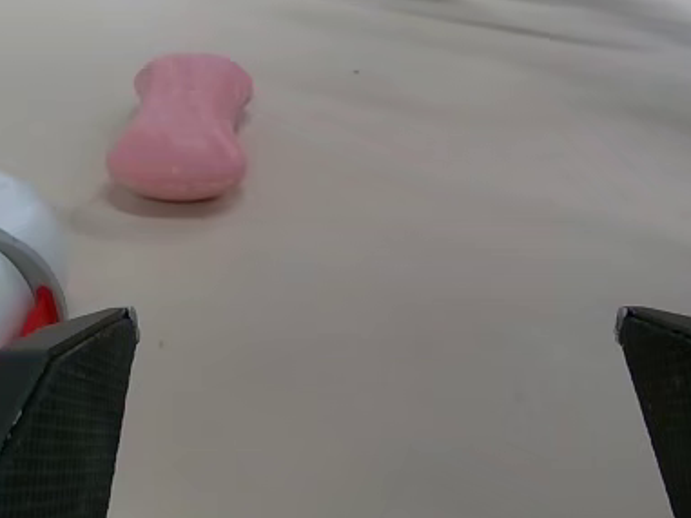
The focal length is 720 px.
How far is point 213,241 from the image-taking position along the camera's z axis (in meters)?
0.225

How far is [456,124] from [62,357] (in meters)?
0.258

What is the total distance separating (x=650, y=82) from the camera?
37.4cm

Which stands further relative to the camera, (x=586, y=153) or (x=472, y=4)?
(x=472, y=4)

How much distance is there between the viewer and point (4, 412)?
0.065 meters

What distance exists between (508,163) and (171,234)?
13.8cm

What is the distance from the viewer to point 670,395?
3.55 inches

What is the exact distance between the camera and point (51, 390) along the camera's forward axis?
0.071 m

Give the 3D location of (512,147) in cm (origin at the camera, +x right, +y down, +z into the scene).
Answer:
(6.8, -4.6, 29.9)

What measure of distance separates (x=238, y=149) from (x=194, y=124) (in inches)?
0.67

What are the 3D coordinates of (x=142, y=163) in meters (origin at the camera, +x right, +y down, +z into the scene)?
(-0.067, -0.031, 0.234)

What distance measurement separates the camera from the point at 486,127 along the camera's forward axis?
31.3cm

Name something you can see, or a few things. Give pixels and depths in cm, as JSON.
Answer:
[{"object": "soap", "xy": [182, 131], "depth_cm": 23.9}]

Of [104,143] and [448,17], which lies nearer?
[104,143]

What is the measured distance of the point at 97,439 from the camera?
3.27 inches

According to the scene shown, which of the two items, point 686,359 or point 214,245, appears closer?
point 686,359

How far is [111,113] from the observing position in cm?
28.8

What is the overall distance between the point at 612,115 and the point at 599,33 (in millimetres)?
110
